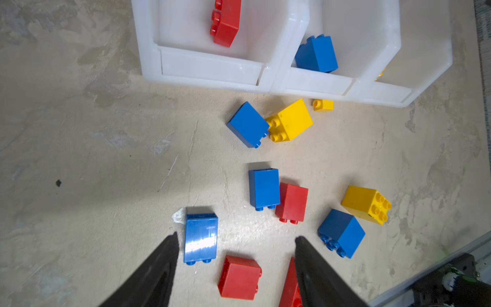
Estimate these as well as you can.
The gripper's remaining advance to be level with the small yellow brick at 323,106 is 16.6 centimeters.
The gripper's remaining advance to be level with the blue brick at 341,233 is 8.2 centimeters.
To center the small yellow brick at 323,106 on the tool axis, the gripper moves 11.7 centimeters to the right and 3.3 centimeters up.
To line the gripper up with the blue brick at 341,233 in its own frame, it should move 13.0 centimeters to the right and 9.4 centimeters down.
